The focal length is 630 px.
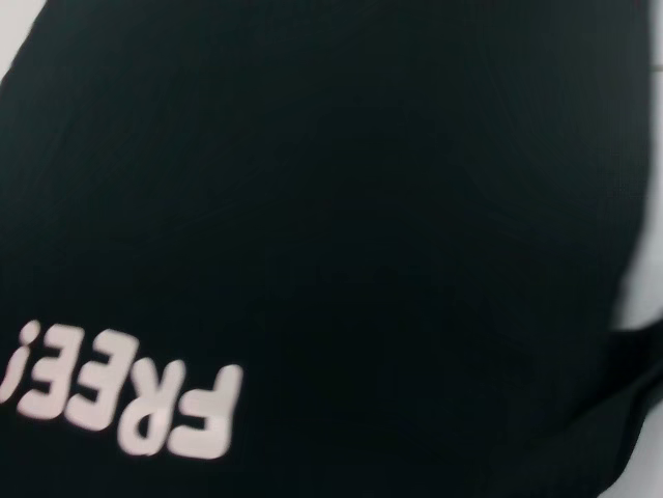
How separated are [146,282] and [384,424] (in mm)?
177

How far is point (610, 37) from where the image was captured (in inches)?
12.89

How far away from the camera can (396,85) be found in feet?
1.229

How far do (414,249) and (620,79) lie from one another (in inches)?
5.18

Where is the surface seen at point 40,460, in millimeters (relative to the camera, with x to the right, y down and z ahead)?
(-162, 114, 345)

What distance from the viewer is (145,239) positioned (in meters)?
0.396

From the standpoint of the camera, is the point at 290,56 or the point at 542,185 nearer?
the point at 542,185

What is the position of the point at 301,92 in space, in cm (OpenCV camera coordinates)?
(-2.3, -10.2, 40.6)

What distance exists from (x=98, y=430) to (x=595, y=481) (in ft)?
0.809

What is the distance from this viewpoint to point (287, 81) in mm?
416

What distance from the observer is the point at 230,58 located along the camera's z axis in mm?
453

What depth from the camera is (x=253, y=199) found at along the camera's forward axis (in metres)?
0.376

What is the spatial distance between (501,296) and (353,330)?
0.072 m

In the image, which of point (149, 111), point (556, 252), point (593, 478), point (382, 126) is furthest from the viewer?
point (149, 111)

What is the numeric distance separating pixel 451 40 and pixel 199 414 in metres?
0.254

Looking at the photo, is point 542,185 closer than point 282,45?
Yes

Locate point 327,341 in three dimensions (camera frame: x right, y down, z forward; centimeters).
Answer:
(-0.5, 4.5, 30.8)

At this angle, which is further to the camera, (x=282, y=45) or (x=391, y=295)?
(x=282, y=45)

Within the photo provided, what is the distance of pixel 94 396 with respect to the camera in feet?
1.149

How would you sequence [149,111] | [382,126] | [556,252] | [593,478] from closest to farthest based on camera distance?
[593,478]
[556,252]
[382,126]
[149,111]

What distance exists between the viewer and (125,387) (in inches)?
13.56

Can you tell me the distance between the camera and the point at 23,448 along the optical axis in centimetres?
35.4

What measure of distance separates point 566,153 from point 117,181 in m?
0.292
